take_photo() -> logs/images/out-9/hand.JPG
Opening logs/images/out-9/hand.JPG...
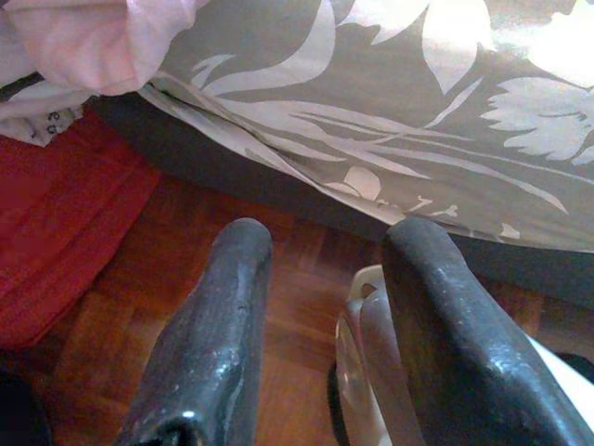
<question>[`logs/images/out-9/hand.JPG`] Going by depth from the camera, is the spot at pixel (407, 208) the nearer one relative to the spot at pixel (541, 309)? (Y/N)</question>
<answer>Y</answer>
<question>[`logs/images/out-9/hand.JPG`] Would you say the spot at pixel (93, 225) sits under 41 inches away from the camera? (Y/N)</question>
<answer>Y</answer>
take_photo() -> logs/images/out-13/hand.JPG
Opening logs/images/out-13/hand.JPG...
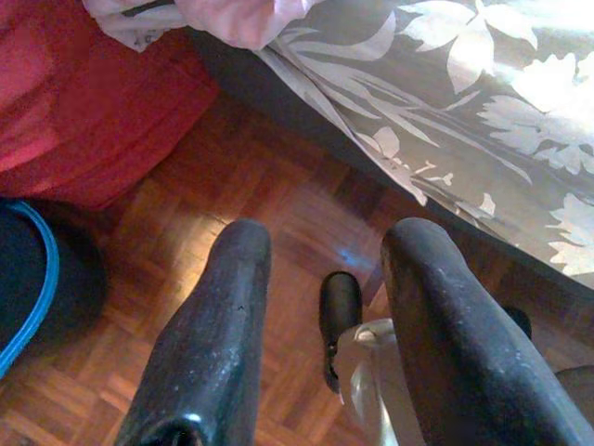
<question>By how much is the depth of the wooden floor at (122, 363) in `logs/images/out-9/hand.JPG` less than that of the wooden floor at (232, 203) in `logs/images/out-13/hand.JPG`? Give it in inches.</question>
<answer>5.1 inches</answer>
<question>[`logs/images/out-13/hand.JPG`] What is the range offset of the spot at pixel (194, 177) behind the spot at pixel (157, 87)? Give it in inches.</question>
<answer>about 5.4 inches</answer>
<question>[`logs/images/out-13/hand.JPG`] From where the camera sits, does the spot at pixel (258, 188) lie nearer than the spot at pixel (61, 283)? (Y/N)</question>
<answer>N</answer>
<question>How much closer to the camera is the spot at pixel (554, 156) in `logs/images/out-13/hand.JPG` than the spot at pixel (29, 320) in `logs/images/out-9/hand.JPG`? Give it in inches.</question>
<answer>7.5 inches</answer>
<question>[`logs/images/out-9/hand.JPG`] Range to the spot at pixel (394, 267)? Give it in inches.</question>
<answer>about 3.6 inches</answer>
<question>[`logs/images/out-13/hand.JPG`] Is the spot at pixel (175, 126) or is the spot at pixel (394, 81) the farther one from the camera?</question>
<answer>the spot at pixel (175, 126)</answer>
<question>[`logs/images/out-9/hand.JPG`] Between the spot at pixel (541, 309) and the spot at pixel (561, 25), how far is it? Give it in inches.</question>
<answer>about 19.6 inches</answer>
